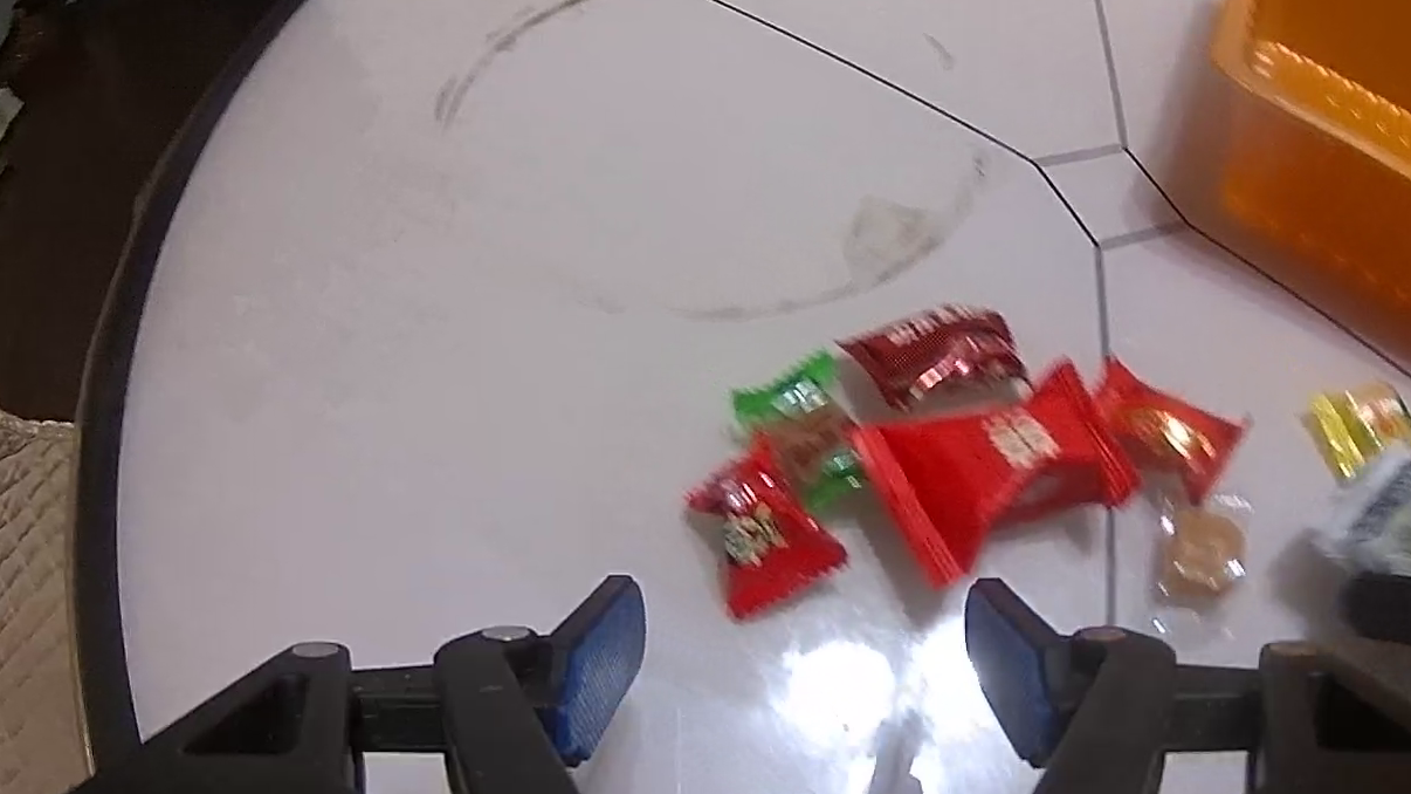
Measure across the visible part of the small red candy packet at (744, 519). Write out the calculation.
Real size ≈ 3.5 cm
Endpoints: (713, 475), (796, 593)
Size in the image = √((796 - 713)² + (593 - 475)²) = 144 px
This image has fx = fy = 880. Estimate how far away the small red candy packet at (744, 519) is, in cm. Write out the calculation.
Depth = focal length × real size / size in the image = 880 × 3.5 / 144 = 21.4 cm
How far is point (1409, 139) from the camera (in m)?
0.359
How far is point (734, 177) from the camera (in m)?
0.300
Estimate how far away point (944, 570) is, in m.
0.201
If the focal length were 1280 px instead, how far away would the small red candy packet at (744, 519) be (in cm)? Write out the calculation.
Depth = focal length × real size / size in the image = 1280 × 3.5 / 144 = 31.1 cm
